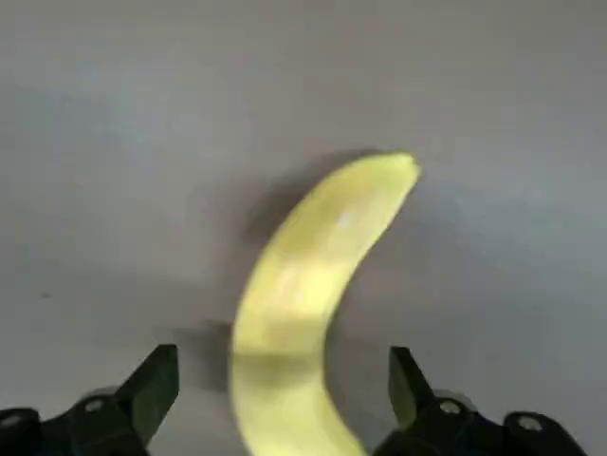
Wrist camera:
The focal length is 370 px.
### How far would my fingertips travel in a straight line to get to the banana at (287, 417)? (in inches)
The gap is 1.3 inches.

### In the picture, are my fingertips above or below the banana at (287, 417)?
In the picture, the fingertips are above the banana at (287, 417).

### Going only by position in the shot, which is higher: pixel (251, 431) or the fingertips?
In the shot, the fingertips appear higher than pixel (251, 431).

